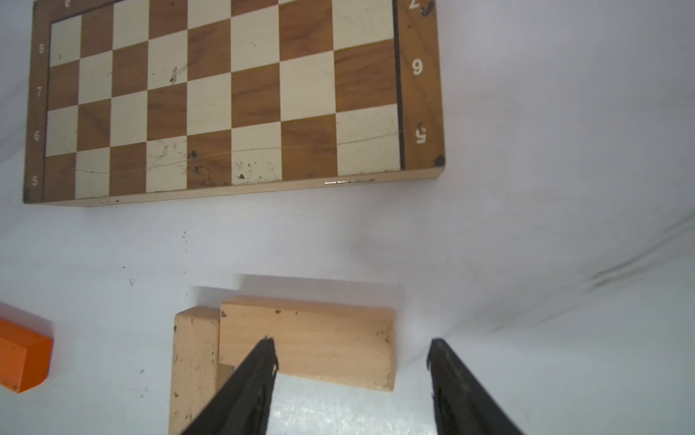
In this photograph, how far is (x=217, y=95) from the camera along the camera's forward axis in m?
0.126

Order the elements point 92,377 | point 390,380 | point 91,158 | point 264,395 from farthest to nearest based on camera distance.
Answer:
point 92,377 > point 91,158 > point 390,380 > point 264,395

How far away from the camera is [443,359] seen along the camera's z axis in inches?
3.67

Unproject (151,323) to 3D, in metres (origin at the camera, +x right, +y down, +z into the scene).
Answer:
(-0.123, 0.062, 0.169)

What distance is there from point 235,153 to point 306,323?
8.1 centimetres

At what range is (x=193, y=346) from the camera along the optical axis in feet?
0.465

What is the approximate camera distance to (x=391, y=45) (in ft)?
0.344

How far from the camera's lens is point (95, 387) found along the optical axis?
179 mm

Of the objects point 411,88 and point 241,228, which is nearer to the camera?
point 411,88

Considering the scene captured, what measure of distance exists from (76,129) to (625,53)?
278 mm

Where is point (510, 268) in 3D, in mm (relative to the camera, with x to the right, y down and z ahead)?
(73, 21, 119)

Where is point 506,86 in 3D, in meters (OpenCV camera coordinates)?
(0.073, -0.056, 0.118)

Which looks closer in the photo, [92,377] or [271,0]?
[271,0]

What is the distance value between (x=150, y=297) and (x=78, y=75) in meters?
0.129

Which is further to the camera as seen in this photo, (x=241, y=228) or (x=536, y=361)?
(x=241, y=228)

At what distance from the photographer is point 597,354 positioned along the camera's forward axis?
0.362 feet

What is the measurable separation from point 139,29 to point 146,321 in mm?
160

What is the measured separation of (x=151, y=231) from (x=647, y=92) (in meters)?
0.266

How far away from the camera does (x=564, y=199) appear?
114 millimetres

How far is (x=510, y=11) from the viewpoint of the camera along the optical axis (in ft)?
0.387

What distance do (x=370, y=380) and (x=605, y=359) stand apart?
0.097 m

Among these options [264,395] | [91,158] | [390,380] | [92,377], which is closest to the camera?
[264,395]

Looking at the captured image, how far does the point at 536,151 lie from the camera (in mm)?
116
